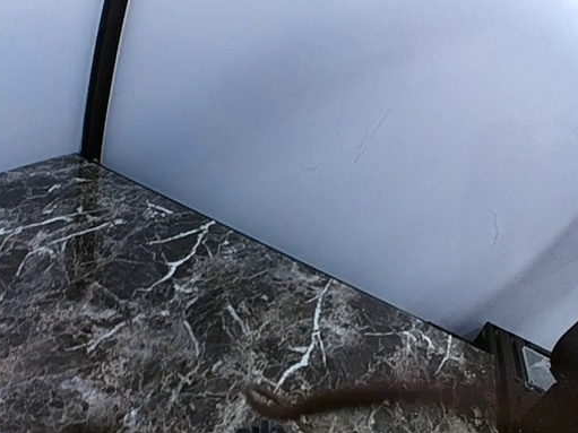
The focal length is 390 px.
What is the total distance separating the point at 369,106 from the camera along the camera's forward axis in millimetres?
481

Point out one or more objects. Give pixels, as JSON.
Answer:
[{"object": "thin brown cable", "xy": [374, 395]}]

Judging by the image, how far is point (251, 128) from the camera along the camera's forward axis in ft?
1.79

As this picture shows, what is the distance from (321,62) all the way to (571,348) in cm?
43.1

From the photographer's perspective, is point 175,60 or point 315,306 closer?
point 315,306

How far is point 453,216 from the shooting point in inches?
18.96

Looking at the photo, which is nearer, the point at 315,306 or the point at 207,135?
the point at 315,306

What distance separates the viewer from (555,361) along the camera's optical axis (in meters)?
0.27

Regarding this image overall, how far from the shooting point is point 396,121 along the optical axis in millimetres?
475

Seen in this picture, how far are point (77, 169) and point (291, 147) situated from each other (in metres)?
0.33

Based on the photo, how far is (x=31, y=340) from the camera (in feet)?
0.81

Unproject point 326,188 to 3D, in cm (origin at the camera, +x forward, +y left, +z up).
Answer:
(53.5, -5.2, 3.9)

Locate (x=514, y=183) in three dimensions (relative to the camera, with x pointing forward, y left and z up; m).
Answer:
(0.440, -0.288, 0.044)

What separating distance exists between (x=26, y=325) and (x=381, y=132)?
449 millimetres

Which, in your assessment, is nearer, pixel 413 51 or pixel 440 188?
pixel 413 51

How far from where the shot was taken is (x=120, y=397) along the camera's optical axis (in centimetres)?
23.6

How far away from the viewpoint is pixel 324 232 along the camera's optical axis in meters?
0.55

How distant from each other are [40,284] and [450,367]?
42.9 cm
